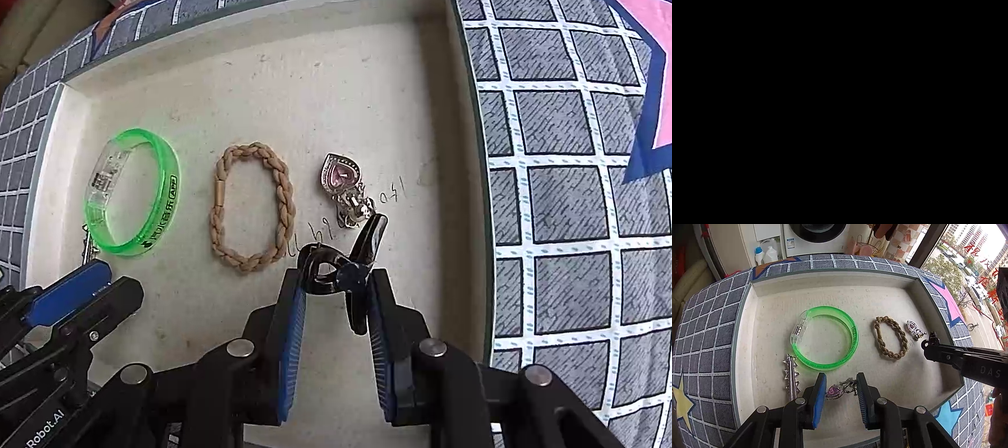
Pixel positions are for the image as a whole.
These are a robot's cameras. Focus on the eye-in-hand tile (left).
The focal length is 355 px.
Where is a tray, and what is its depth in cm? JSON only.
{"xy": [250, 28], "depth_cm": 18.3}
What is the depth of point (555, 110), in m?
0.14
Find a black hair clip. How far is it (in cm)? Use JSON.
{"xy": [348, 264], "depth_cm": 11.7}
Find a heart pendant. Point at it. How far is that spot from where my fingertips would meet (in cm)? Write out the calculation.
Where the fingertips would meet: at (336, 290), depth ≈ 12.9 cm
Heart pendant: at (339, 174), depth ≈ 15.5 cm
Forward = object depth - fingertip depth = 15.5 - 12.9 = 2.6 cm
Right of the fingertips ≈ 0.2 cm
Down from the fingertips ≈ -4.5 cm
Distance = √(forward² + right² + down²) = √(2.6² + 0.2² + (-4.5)²) = 5.2 cm
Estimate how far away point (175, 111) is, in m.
0.20
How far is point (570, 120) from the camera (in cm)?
13.9
